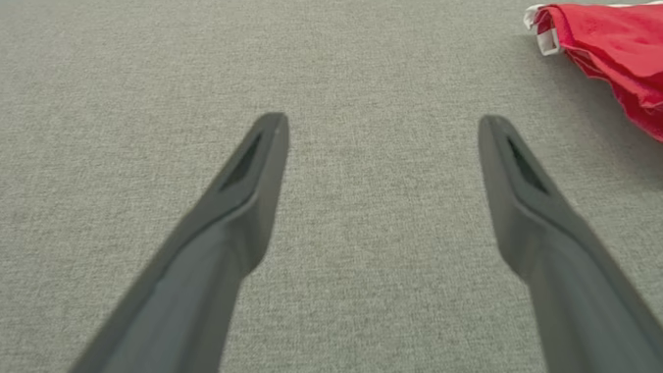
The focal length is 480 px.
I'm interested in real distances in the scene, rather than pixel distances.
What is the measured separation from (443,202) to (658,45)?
0.566 feet

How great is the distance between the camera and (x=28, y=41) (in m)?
0.387

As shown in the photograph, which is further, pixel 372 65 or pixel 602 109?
pixel 372 65

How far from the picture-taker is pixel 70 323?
217 mm

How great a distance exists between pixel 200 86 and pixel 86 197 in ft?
0.325

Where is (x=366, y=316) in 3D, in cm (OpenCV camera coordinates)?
(1.5, 5.4, 21.2)

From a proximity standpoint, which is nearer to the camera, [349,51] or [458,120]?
[458,120]

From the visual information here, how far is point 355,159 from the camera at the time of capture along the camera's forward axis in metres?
0.263

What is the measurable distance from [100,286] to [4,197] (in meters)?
0.086

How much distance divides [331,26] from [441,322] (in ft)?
0.801

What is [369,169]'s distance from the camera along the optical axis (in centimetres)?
25.8

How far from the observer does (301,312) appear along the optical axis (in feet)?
0.705

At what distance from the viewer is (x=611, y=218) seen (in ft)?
0.757

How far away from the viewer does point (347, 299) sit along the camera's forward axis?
216 millimetres

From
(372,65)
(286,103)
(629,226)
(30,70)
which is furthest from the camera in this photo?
(30,70)

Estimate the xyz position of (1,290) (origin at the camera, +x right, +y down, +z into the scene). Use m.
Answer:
(-0.145, 0.045, 0.228)

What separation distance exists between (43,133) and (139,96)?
0.190 feet

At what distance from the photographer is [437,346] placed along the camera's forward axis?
0.204 meters

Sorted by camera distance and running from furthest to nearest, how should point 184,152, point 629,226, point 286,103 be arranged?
point 286,103 → point 184,152 → point 629,226

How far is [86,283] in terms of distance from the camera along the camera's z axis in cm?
22.8

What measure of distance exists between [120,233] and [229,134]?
77 mm

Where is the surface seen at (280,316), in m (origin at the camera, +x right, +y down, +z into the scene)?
(-0.021, 0.053, 0.214)

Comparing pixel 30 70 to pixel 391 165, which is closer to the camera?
pixel 391 165
